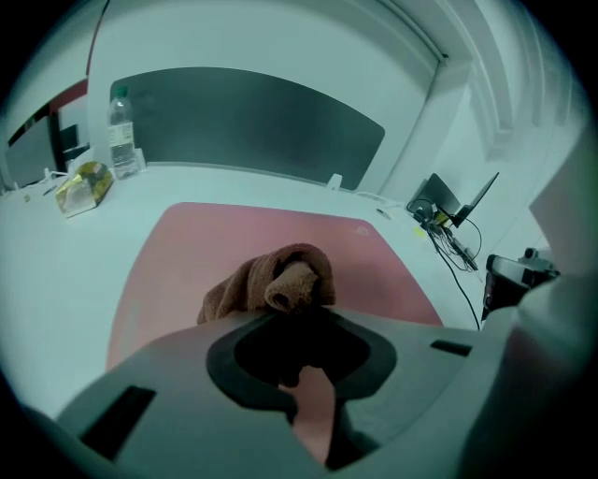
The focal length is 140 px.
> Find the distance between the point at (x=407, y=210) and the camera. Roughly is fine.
52 centimeters
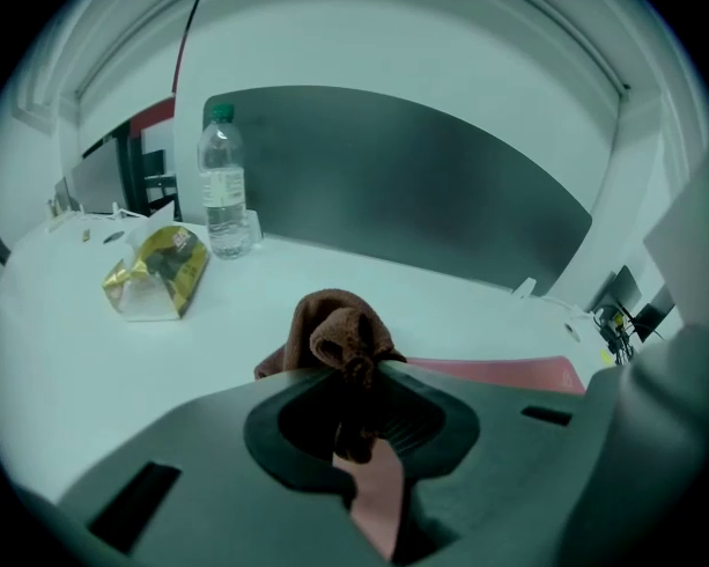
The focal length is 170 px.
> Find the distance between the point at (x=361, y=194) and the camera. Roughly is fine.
24 centimeters
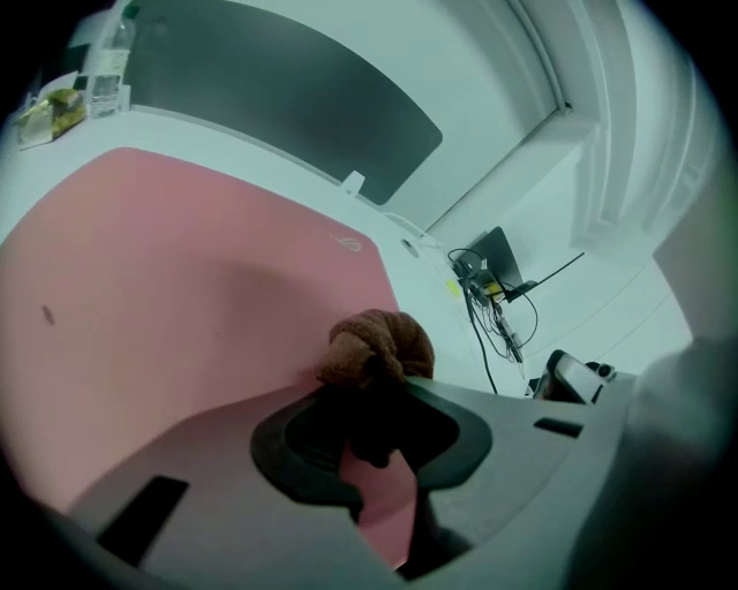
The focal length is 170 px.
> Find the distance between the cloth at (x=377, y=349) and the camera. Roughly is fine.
9 centimeters
